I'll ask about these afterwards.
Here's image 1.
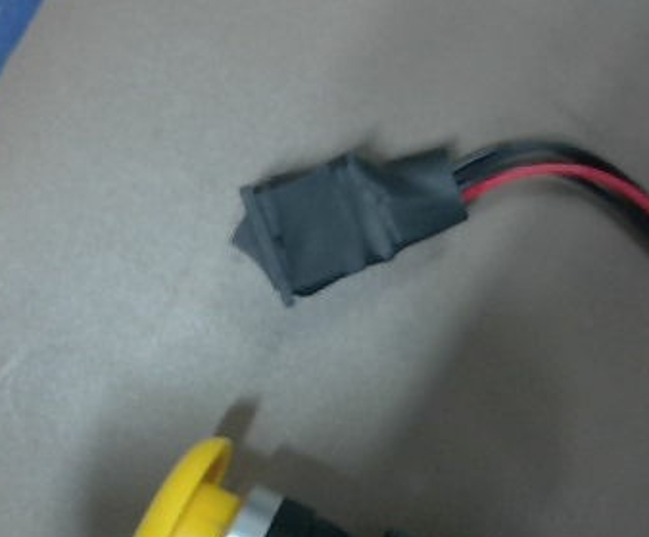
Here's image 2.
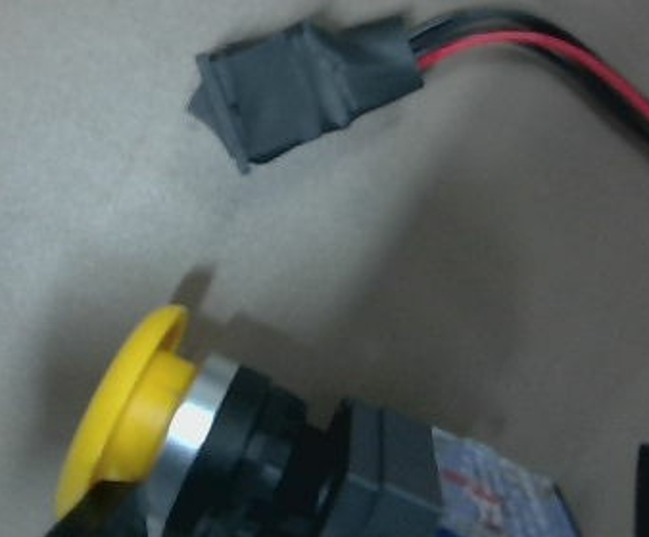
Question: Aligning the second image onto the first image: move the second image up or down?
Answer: down

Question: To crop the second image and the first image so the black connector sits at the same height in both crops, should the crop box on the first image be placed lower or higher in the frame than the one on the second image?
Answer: lower

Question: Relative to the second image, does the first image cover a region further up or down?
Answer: up

